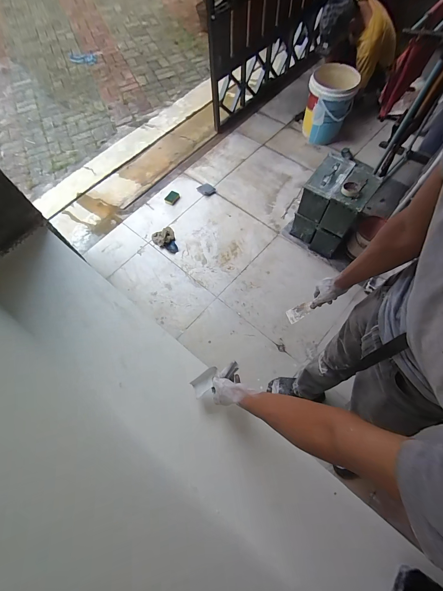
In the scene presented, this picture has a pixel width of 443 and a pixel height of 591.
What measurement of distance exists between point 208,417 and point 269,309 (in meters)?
0.848

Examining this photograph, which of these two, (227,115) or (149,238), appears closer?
(149,238)

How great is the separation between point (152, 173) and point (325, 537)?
2428 mm

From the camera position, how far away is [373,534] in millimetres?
608

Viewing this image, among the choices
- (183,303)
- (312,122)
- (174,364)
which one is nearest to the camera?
(174,364)

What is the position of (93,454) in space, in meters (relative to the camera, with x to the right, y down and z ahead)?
(-0.336, 0.419, 0.655)

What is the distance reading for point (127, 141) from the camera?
8.151ft

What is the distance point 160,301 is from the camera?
1559 millimetres

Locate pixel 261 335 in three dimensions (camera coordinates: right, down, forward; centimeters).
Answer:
(22.7, 22.9, 144.7)

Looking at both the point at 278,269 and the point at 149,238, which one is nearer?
the point at 278,269

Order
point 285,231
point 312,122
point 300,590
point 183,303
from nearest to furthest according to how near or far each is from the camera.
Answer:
point 300,590
point 183,303
point 285,231
point 312,122

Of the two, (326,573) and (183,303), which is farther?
(183,303)

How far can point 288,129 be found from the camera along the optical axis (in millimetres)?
2346

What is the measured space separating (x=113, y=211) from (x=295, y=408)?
1986 mm

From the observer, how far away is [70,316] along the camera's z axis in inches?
34.38

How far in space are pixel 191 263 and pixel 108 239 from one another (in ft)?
2.024

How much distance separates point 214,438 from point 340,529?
39.1cm

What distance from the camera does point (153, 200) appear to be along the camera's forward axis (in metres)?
1.934

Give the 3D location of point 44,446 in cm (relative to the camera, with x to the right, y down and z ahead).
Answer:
(-44.1, 37.7, 62.4)

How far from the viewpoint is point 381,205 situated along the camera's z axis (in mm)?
1909

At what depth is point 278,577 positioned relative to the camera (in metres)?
0.544

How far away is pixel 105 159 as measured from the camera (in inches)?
95.86

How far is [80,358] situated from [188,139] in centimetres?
224.4
